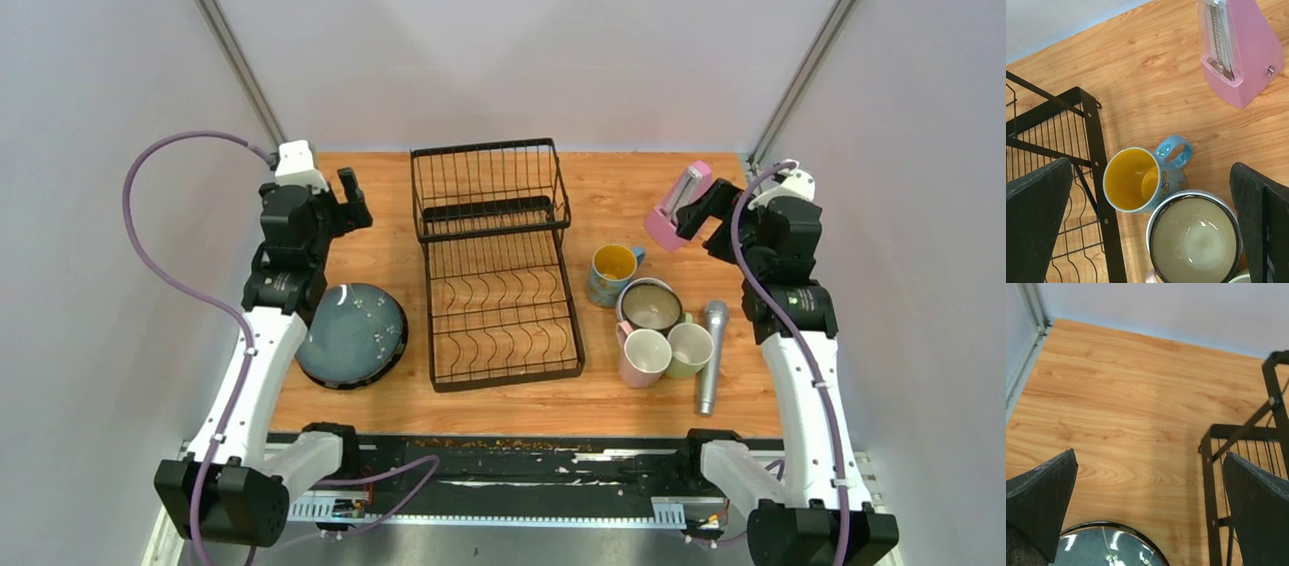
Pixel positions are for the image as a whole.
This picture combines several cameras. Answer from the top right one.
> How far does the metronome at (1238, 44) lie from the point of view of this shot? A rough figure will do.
About 324 millimeters from the camera.
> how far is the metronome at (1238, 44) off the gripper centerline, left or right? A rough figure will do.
Looks like 101 millimeters right.
